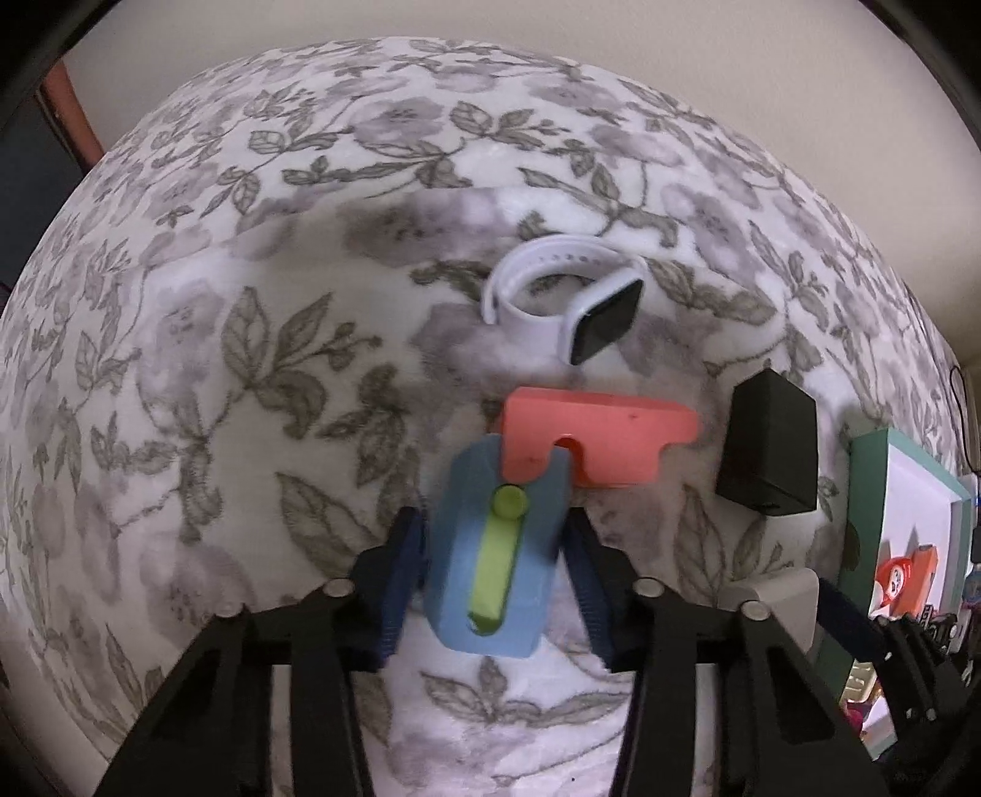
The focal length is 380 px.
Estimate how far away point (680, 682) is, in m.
0.05
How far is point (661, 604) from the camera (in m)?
0.07
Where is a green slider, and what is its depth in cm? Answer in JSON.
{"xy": [509, 504], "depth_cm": 10.7}
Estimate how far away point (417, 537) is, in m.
0.11
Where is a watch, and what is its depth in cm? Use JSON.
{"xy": [601, 314], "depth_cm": 11.8}
